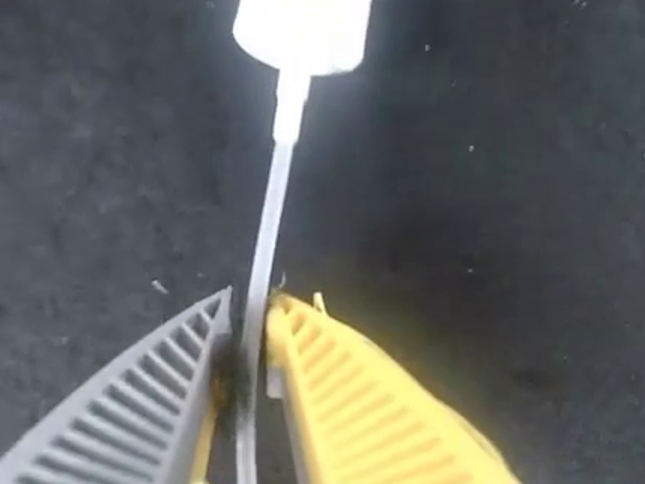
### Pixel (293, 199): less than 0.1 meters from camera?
No.

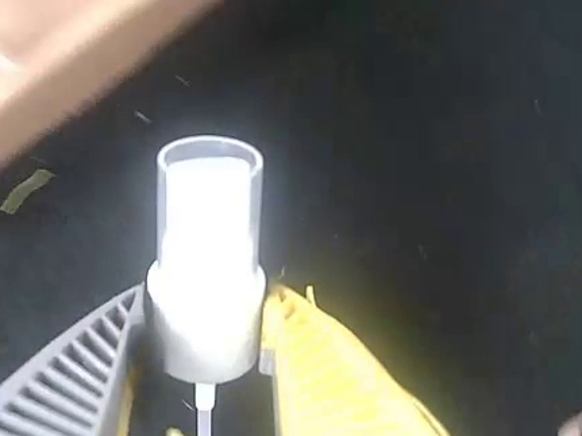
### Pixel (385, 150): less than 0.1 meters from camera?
No.

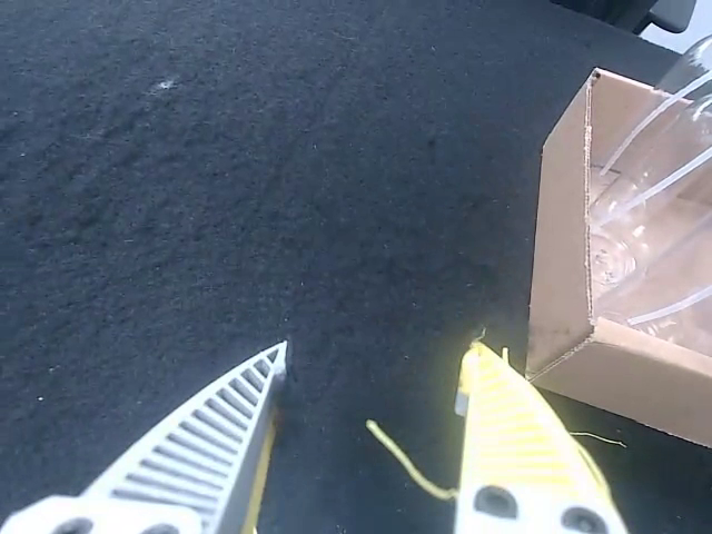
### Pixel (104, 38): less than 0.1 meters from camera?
No.

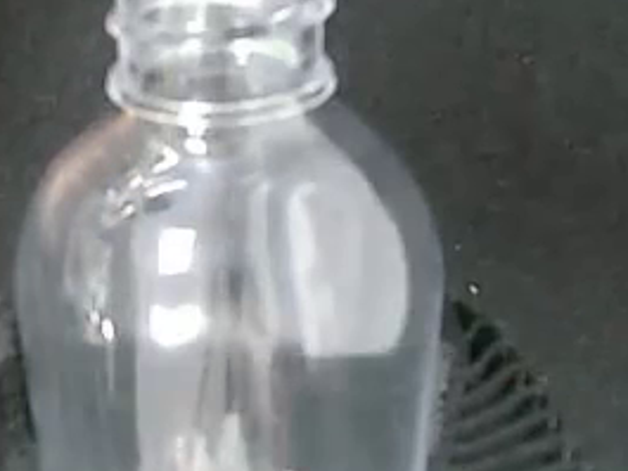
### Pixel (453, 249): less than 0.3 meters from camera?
Yes.

